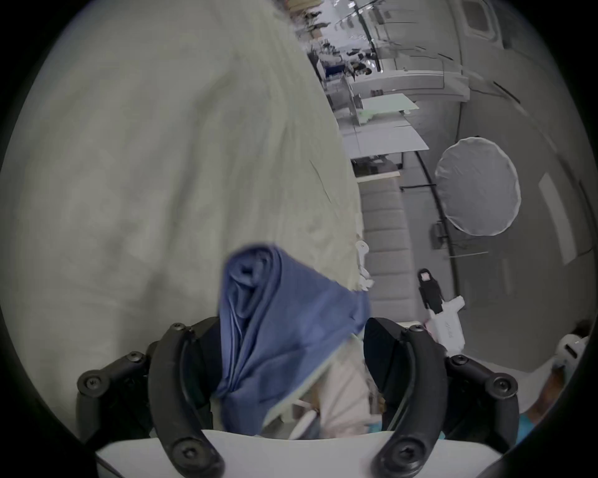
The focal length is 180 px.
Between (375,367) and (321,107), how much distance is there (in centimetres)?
73.7

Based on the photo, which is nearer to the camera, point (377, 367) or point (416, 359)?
point (416, 359)

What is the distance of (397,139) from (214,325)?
3.672 m

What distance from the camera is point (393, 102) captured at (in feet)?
9.828

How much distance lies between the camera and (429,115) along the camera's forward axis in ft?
14.347

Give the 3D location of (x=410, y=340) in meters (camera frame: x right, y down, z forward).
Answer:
(0.053, 0.048, 0.064)

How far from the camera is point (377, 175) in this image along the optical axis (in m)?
1.349

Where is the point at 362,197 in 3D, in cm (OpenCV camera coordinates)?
(49.8, -33.2, 132.2)

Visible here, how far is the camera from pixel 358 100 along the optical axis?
2.808 meters

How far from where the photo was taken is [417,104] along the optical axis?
412.0cm

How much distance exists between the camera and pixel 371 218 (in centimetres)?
123.1

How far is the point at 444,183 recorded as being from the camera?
3.882ft

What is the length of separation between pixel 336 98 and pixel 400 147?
2.927m

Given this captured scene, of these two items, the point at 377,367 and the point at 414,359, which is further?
the point at 377,367

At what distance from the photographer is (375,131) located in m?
2.969

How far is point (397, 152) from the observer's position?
2449 mm

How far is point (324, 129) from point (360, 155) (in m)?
2.620

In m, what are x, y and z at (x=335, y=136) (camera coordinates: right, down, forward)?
(0.176, -0.503, 0.756)

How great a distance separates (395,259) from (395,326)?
115.5 cm

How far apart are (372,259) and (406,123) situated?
360.0cm
